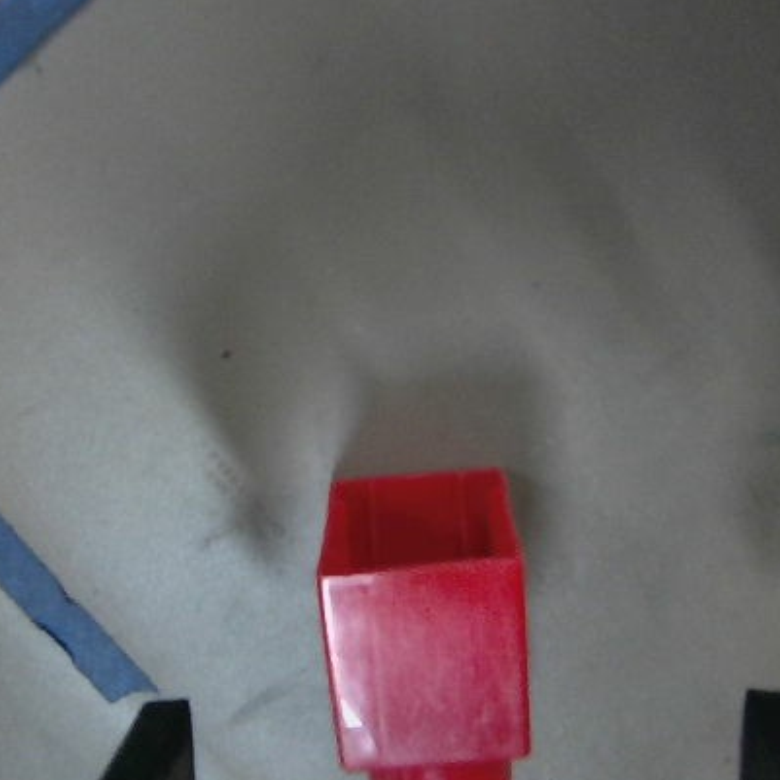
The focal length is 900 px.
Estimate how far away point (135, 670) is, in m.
0.176
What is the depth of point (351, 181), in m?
0.144
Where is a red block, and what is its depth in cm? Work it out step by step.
Location: (423, 565)
Opposite edges: (328, 659), (525, 644)
Size in pixels = √((525 − 328)² + (659 − 644)²) = 198 px
True size ≈ 3.0 cm
Distance = focal length × true size ÷ size in pixels = 900 × 3.0 ÷ 198 = 13.6 cm
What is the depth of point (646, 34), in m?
0.136
